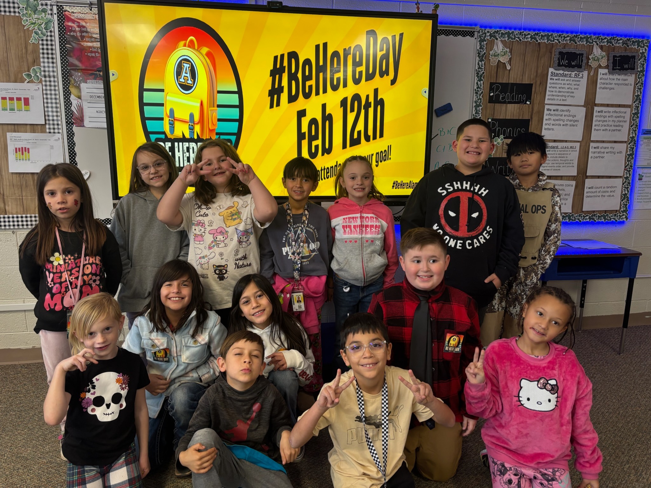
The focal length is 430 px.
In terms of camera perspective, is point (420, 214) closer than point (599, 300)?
Yes

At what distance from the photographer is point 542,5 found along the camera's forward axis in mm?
3096

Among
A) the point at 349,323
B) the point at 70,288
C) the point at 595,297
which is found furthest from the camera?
the point at 595,297

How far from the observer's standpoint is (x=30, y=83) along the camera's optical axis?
104 inches

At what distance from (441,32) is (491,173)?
4.39ft

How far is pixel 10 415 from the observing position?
7.28 ft

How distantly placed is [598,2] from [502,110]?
1080 millimetres

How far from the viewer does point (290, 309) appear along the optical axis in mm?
2254

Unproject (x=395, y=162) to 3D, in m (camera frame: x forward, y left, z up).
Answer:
(2.91, -0.47, 0.55)

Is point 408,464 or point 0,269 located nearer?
point 408,464

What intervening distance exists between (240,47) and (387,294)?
1.81 meters

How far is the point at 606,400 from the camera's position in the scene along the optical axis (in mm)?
2430

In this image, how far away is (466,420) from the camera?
171 centimetres

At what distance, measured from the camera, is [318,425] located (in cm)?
148

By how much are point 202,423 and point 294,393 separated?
0.43 meters

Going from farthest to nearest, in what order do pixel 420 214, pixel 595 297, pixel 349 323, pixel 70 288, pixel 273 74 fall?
pixel 595 297
pixel 273 74
pixel 420 214
pixel 70 288
pixel 349 323

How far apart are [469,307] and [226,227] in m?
1.16

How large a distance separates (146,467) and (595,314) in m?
3.55

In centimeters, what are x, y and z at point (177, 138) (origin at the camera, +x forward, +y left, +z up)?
(265, 91, 65)

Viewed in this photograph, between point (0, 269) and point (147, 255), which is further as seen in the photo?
point (0, 269)

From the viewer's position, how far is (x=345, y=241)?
2275 mm

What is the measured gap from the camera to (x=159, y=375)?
1864 millimetres

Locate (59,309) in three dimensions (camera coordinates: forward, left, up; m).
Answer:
(1.89, 1.17, -0.29)
